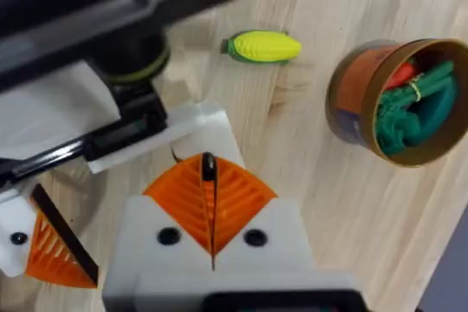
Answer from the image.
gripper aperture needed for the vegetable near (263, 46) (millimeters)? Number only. 35
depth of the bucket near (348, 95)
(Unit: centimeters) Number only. 36.5
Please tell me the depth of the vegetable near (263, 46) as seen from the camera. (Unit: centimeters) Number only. 34.2
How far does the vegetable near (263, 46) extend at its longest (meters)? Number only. 0.089
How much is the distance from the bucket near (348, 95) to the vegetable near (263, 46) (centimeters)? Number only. 11.6
